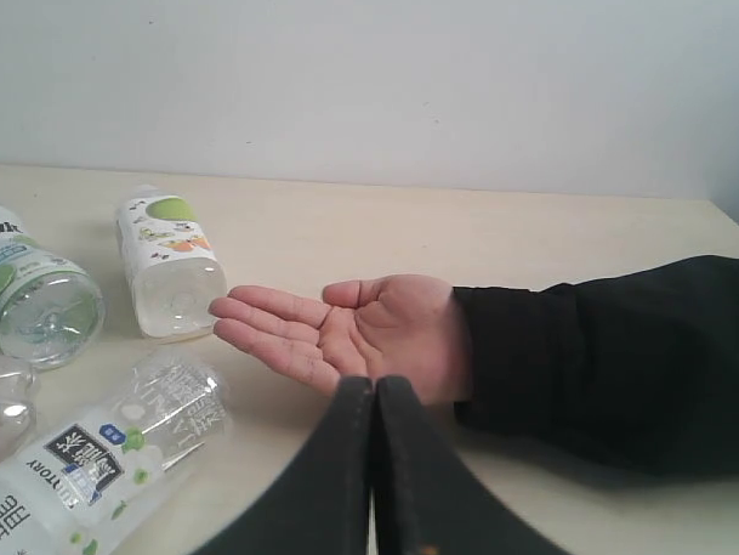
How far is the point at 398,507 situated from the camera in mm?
75

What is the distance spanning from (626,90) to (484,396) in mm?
447

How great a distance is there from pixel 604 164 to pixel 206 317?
0.475 m

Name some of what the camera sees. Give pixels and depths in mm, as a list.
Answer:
- blue bottle (95,473): 270 mm

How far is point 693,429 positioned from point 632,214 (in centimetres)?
41.3

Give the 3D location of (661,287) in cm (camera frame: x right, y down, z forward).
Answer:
(16.0, 0.5, 32.9)

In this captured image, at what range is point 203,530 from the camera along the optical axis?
315 millimetres

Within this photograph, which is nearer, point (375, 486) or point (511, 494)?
point (375, 486)

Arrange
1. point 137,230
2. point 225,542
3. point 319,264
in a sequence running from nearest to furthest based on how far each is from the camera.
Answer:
point 225,542
point 137,230
point 319,264

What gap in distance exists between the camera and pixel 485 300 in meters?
0.333

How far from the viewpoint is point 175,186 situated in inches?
25.90

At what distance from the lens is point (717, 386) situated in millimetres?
296

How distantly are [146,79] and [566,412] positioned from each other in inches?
20.67

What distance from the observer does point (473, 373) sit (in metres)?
0.321

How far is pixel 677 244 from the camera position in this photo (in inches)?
24.03

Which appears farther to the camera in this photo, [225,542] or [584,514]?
[584,514]

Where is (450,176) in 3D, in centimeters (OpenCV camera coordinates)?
(9.4, -11.6, 68.4)

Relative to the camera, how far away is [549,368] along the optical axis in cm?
31.7
